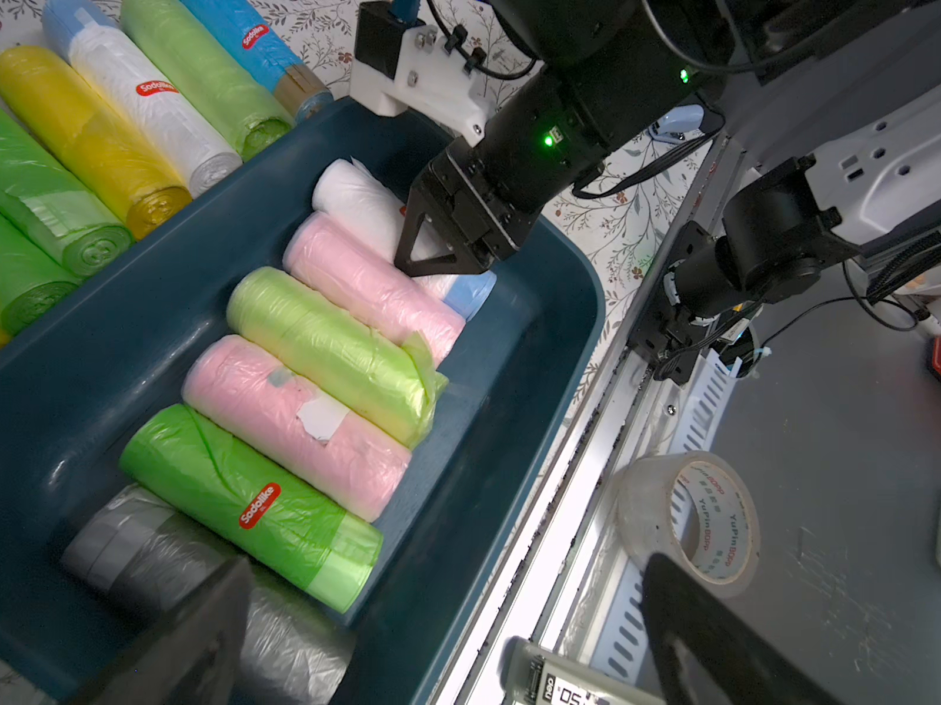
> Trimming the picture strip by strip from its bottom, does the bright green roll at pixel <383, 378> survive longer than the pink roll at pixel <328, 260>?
no
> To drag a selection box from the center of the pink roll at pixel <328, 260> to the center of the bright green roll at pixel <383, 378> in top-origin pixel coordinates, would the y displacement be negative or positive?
positive
